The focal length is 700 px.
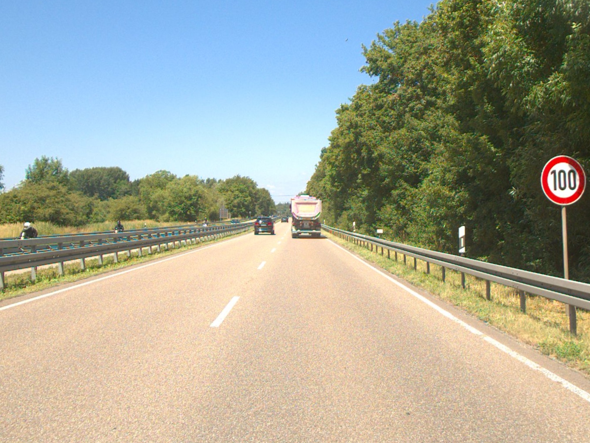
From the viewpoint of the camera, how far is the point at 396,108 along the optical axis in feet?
149

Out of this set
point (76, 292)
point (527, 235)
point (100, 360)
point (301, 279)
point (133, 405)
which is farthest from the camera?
point (301, 279)

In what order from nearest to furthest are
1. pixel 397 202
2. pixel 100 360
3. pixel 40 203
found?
pixel 100 360 < pixel 397 202 < pixel 40 203

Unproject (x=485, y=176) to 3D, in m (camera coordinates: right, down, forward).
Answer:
(5.02, -1.13, 18.48)

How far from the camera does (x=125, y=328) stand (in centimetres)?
983

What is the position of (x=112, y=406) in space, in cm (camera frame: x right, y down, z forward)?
(-148, 143, 576)

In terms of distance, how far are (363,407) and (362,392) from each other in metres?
0.51

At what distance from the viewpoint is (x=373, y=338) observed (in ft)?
29.7

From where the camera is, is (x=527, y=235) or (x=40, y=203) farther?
(x=40, y=203)

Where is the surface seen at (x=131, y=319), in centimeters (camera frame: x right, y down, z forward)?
(-245, 140, 1065)

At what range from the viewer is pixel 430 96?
38.1m

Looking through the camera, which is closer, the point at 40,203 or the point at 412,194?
the point at 412,194

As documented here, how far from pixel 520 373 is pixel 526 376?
8 cm

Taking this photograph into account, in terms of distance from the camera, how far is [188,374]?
22.8 ft

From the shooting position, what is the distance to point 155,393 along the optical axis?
6196 millimetres

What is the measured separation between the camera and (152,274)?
19226 mm

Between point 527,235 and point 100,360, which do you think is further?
point 527,235

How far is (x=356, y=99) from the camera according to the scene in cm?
5103

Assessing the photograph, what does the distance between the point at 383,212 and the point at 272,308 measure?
32647 mm

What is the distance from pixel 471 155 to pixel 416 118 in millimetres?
21452

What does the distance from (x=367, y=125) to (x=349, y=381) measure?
136ft

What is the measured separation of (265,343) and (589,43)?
848cm

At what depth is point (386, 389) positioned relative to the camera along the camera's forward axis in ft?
20.9
